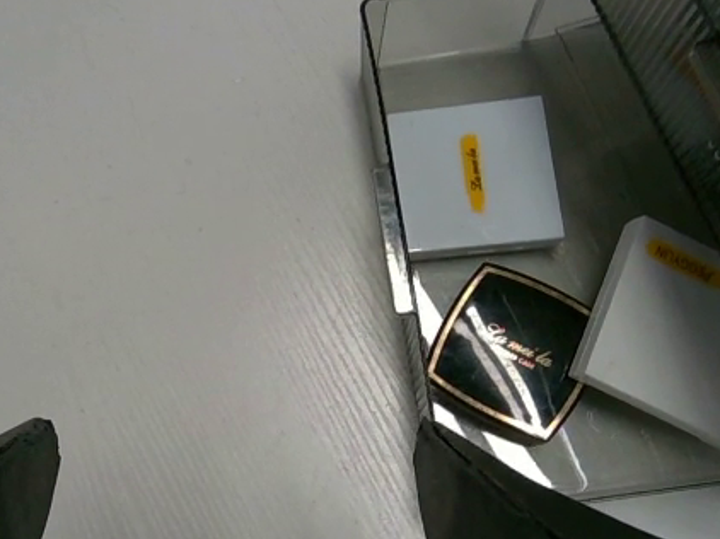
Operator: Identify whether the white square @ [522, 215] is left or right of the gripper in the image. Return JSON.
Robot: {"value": "right"}
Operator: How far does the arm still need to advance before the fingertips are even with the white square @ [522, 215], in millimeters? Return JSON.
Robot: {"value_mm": 171}
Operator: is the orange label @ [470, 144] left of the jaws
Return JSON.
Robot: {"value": false}
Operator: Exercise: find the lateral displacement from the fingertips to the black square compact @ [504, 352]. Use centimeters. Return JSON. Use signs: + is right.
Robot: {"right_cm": 11.2}
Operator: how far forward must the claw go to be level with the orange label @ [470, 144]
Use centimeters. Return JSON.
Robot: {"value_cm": 20.6}
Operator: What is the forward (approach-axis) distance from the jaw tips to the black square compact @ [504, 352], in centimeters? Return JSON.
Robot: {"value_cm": 10.9}
